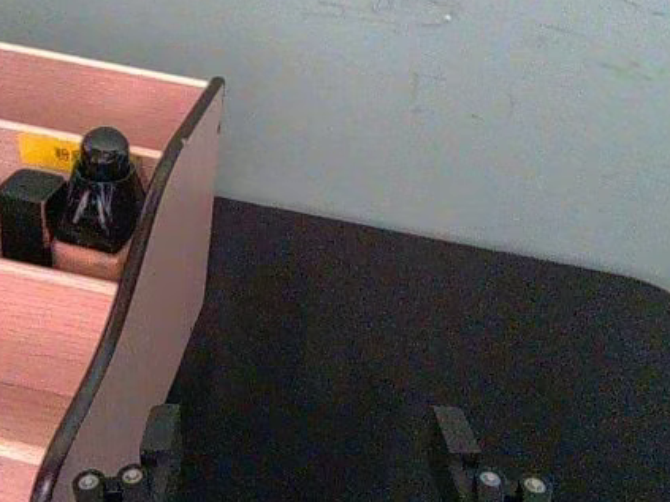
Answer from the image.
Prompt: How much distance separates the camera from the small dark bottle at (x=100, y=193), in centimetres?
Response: Depth: 21.0 cm.

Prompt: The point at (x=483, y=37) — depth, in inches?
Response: Somewhere near 15.0 in.

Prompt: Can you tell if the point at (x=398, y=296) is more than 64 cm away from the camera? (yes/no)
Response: no

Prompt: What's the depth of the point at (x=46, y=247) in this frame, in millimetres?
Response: Roughly 220 mm from the viewpoint.

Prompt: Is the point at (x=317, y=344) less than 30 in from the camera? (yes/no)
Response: yes

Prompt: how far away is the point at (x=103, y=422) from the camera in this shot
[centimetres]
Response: The point at (x=103, y=422) sits about 19.4 cm away.

